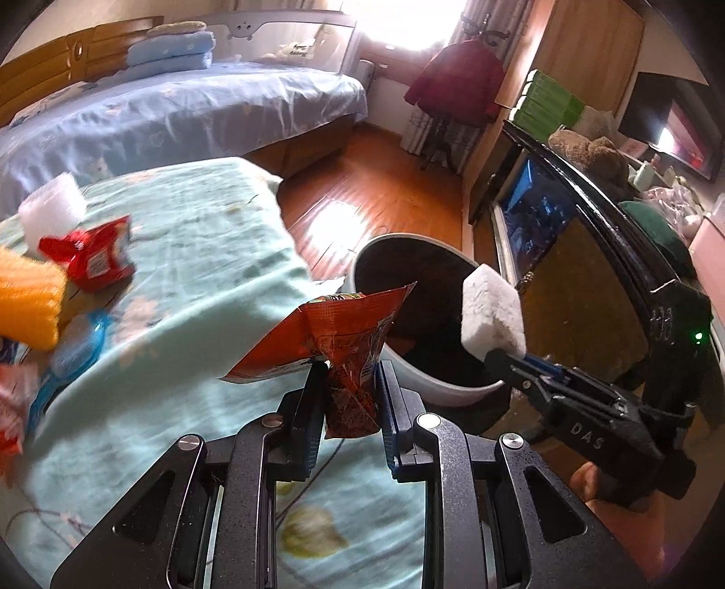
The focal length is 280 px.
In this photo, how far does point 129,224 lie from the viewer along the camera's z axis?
0.167 metres

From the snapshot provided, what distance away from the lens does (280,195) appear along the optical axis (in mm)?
1156

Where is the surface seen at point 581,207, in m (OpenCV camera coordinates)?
(0.437, -0.170, 0.371)

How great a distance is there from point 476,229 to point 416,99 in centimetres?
132.7

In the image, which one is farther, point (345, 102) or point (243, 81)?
point (345, 102)

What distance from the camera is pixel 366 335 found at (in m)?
0.087

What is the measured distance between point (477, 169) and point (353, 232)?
3.262ft

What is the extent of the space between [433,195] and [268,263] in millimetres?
1634

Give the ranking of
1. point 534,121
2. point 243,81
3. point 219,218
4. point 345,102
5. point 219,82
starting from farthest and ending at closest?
point 345,102 → point 534,121 → point 243,81 → point 219,82 → point 219,218

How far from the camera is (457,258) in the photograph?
33.9 cm

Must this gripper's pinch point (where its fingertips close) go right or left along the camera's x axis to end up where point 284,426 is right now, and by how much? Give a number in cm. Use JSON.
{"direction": "left", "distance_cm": 1.9}

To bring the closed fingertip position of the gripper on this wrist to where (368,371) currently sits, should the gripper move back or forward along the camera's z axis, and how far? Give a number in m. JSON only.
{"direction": "back", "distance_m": 0.038}

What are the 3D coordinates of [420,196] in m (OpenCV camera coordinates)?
(0.420, -0.592, 1.530)

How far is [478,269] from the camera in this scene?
21.3 cm

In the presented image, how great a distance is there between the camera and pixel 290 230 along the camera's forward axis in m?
1.026

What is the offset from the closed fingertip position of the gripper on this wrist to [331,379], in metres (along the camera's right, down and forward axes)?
(-0.006, -0.006, -0.035)

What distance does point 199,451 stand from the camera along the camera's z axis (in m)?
0.060

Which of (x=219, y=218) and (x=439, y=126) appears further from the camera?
(x=439, y=126)

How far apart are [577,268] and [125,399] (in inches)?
22.34

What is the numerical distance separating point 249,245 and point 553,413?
0.785ft

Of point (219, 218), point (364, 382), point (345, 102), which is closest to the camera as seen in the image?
point (364, 382)

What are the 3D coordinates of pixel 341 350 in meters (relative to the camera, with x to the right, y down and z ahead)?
(-0.002, 0.016, 0.087)

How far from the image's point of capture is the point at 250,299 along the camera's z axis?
173 millimetres

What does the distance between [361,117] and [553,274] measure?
61.37 inches

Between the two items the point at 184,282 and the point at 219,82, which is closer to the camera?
the point at 184,282

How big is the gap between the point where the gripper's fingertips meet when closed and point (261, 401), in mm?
56

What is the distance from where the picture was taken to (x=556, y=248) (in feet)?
1.389
